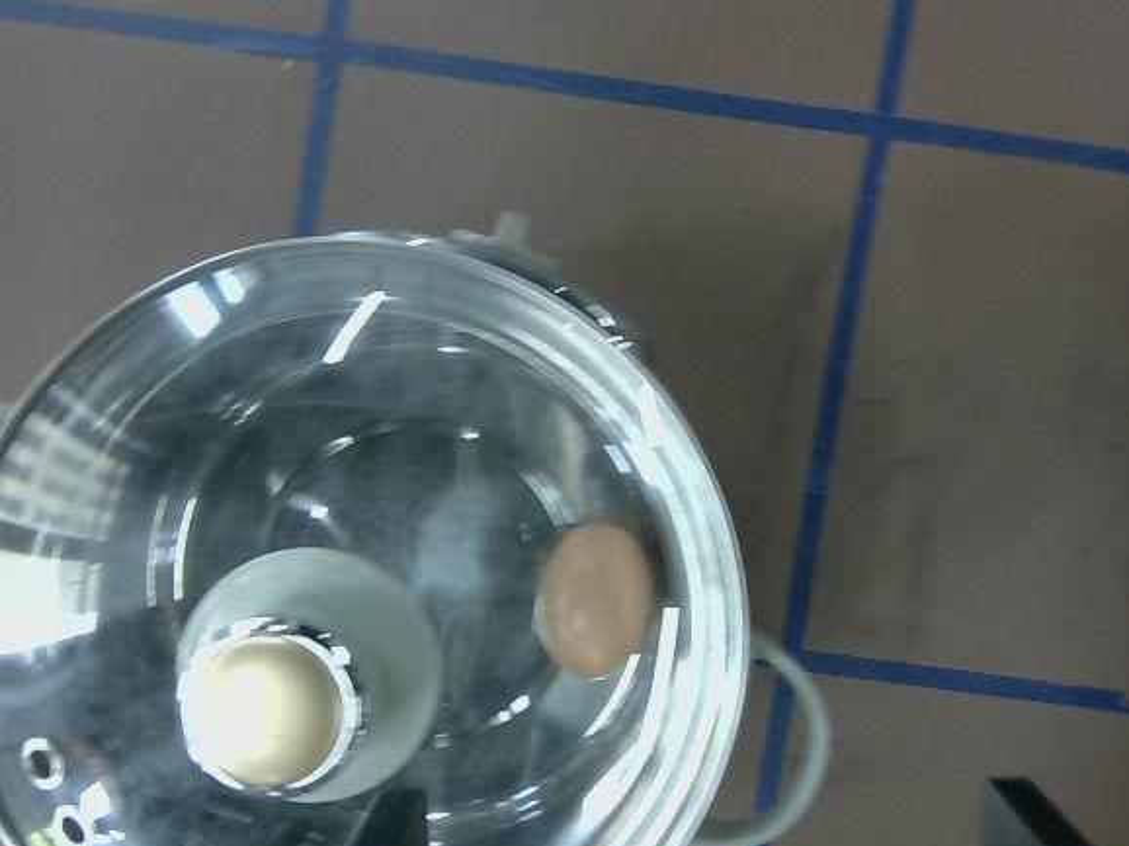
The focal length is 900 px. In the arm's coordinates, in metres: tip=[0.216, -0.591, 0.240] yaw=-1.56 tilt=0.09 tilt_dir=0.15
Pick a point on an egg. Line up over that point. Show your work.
Egg: pixel (596, 585)
Going straight down, the gripper lands at: (674, 648)
Gap right in the image ≈ -0.025 m
Gap up in the image ≈ 0.019 m
Image right, in the arm's axes = (cos(yaw), sin(yaw)) = (cos(-1.56), sin(-1.56)) = (0.011, -1.000)
Image up, in the arm's axes = (-sin(yaw), cos(yaw)) = (1.000, 0.011)
Move = gap right × image right + gap up × image up = -0.025 × (0.011, -1.000) + 0.019 × (1.000, 0.011) = (0.019, 0.025) m
Target = tip + move = (0.216, -0.591) + (0.019, 0.025) = (0.235, -0.566) m
Distance to move = √(0.019² + 0.025²) = 0.031 m
Lined up already (within 0.02 m)? 0.031 ≥ 0.02, so no
